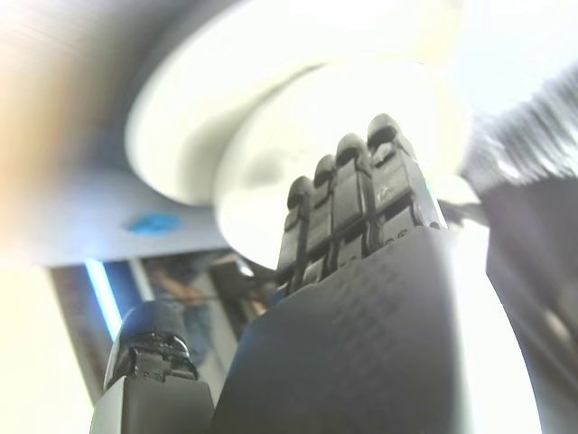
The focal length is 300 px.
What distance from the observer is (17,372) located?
402mm

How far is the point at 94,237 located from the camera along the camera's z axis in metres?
0.253

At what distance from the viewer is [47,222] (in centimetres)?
20.0

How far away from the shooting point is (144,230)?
10.64 inches

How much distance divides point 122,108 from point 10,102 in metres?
0.040

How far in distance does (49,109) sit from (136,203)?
0.394 feet

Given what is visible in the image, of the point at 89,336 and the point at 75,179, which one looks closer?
the point at 75,179

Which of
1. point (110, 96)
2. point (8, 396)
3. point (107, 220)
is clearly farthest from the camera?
point (8, 396)

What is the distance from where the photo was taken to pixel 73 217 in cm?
20.8

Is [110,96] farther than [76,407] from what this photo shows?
No

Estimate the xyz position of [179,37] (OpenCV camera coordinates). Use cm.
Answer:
(-5.2, -7.8, 11.8)

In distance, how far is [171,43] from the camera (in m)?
0.119

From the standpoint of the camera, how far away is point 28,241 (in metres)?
0.210

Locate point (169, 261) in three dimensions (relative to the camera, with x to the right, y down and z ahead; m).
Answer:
(-0.701, 0.154, 1.494)

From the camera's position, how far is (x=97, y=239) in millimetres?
261

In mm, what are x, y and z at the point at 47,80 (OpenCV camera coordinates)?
(-99, -57, 110)

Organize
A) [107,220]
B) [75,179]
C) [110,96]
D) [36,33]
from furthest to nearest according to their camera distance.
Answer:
[107,220]
[75,179]
[110,96]
[36,33]

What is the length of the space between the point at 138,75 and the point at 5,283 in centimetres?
49.7

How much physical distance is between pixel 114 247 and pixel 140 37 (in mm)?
243

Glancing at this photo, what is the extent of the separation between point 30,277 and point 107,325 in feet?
0.435

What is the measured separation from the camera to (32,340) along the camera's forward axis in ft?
1.374

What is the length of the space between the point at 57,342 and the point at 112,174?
1.323ft

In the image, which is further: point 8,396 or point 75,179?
point 8,396
